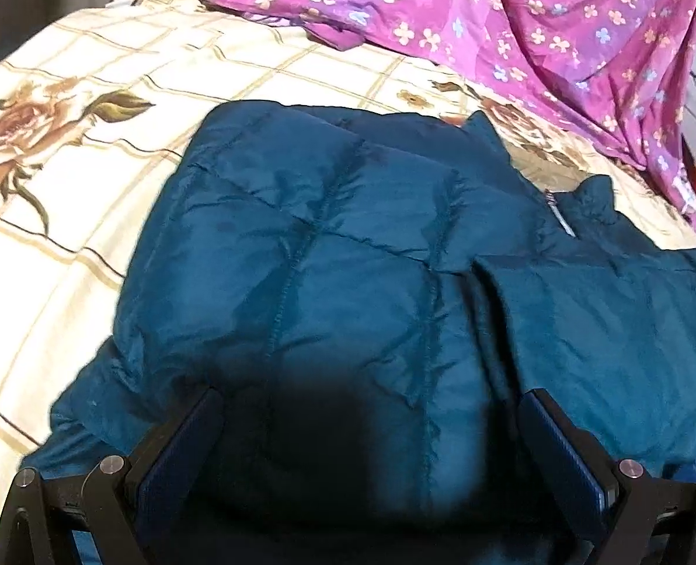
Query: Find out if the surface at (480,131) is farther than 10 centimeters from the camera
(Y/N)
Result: Y
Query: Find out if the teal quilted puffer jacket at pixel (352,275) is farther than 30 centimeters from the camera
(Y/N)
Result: N
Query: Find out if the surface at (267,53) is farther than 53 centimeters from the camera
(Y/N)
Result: N
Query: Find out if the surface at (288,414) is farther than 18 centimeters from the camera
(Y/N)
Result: N
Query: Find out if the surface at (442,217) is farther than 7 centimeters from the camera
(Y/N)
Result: Y
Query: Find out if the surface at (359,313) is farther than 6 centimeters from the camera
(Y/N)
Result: Y
